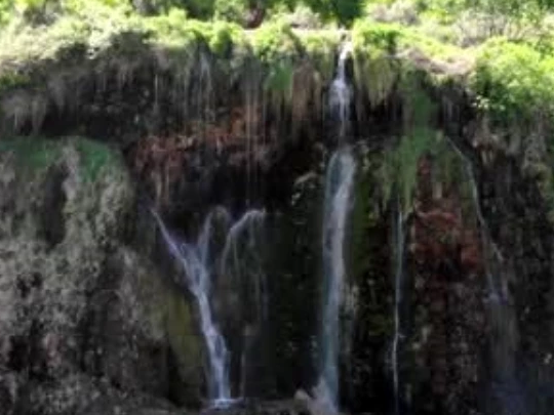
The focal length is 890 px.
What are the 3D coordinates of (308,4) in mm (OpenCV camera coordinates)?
(813, -5275, 22766)

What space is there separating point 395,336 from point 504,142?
4.38 m

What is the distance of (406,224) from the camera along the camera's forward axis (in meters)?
17.1

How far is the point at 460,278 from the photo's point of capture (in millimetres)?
17135

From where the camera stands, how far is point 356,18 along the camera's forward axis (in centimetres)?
2260

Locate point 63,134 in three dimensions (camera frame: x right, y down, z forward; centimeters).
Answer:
(-416, -142, 1727)

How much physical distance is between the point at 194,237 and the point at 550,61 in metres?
7.91

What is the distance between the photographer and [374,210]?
56.5 feet

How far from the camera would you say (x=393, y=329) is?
17.3 metres

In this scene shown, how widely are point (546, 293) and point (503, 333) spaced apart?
1283 mm

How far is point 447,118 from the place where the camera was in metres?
17.4

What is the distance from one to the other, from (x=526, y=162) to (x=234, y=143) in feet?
19.1

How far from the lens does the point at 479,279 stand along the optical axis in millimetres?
17176

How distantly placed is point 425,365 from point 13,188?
8.56m

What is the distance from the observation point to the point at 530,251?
17.7m

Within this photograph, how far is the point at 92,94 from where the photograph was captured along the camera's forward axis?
17345 millimetres

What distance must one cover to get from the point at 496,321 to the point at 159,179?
23.2ft

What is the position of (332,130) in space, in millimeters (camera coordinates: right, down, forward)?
(1107, -1526, 17473)
